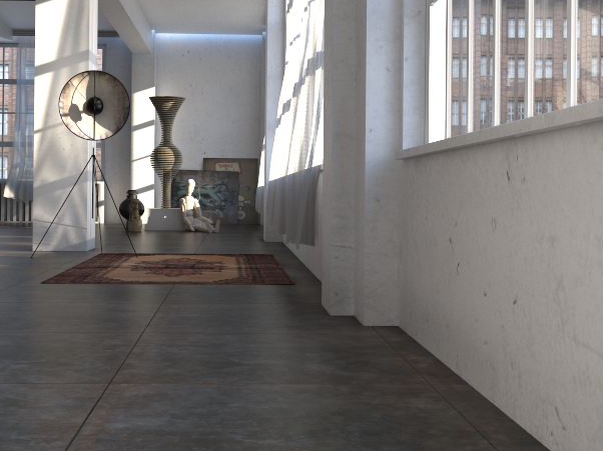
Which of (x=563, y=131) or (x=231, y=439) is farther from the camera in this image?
(x=231, y=439)

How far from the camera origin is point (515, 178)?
103 inches

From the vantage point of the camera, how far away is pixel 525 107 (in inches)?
112

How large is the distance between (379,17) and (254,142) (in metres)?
14.3

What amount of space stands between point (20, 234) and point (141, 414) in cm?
1117

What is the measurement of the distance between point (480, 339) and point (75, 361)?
5.01ft

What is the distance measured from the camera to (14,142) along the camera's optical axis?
1795 cm

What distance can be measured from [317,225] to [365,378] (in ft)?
12.6

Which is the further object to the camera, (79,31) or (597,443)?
(79,31)

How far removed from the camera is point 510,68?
3.03m

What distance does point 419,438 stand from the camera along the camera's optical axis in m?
2.42

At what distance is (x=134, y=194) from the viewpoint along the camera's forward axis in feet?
50.5

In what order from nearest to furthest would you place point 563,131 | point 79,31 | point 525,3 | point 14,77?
point 563,131 → point 525,3 → point 79,31 → point 14,77

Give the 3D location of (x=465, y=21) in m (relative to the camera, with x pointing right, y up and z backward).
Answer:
(0.67, 0.83, -3.62)

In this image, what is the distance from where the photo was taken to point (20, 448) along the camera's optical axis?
7.40 feet

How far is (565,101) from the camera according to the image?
2.53m

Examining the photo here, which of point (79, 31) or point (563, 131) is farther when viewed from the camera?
point (79, 31)

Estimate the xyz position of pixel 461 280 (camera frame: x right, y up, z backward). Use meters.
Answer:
(0.57, -0.20, -3.22)

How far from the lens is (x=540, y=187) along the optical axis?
2394 millimetres

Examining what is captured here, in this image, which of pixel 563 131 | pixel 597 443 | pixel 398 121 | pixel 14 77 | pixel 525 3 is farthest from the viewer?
pixel 14 77

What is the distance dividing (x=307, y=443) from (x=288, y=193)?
444cm

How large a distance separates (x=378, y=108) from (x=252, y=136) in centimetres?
1432

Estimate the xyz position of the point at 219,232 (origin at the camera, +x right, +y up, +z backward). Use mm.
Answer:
(-1340, -113, -14516)
